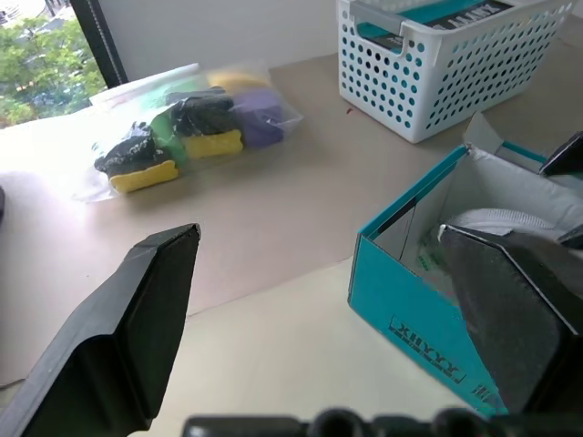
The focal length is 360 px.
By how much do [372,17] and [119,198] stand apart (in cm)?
33.3

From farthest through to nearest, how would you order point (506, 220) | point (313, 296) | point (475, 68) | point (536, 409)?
1. point (475, 68)
2. point (313, 296)
3. point (506, 220)
4. point (536, 409)

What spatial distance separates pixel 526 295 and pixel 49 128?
596 mm

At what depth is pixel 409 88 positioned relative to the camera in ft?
1.28

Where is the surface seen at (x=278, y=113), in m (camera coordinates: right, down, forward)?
(-0.015, -0.125, 0.418)

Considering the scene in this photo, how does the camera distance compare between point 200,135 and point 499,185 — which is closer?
point 499,185

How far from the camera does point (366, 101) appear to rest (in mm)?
468

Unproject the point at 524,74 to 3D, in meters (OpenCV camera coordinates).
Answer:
(0.299, -0.188, 0.453)

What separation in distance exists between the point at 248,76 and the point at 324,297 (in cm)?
31.2

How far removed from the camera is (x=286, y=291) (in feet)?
0.99

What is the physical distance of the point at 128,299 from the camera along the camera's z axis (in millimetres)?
64

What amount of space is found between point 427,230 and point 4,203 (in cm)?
45.4

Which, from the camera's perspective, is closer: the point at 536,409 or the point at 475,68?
the point at 536,409

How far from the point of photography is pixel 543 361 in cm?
6.3

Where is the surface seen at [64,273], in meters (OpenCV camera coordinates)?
(-0.210, 0.049, 0.327)

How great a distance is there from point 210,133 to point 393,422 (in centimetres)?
39.0

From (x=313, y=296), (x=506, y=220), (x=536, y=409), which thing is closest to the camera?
(x=536, y=409)

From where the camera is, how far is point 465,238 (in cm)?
9.3

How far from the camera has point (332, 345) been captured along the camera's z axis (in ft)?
0.87

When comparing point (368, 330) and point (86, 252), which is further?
point (86, 252)

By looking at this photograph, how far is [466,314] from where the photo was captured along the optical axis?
9.0 centimetres

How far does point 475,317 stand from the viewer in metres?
0.09

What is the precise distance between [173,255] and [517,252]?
7.6 cm
